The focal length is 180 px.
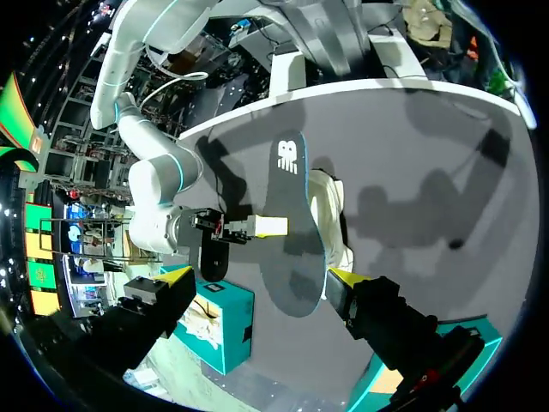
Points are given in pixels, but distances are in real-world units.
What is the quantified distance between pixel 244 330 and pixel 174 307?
52.9 centimetres

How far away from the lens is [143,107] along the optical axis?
5.452 feet

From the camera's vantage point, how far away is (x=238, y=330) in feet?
1.465

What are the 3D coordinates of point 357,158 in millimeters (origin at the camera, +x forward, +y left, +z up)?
(396, -217, 115)

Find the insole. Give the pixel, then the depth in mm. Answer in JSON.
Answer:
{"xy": [290, 240], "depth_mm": 222}

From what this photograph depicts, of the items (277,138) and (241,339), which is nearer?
(277,138)

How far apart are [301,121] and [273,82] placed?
55.9 cm

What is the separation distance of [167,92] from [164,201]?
3.057 meters

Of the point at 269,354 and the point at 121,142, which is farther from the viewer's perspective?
the point at 121,142

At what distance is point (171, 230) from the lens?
0.943ft

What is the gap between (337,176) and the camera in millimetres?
421

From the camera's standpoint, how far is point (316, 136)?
1.506 ft

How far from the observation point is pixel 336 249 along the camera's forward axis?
1.091 ft

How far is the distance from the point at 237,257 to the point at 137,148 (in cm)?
44.3

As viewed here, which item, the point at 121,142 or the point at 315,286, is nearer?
the point at 315,286

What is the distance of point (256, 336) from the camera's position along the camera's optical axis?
19.41 inches

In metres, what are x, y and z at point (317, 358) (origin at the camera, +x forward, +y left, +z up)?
(0.376, -0.145, -0.447)

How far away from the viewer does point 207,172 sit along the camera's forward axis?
2.272 ft
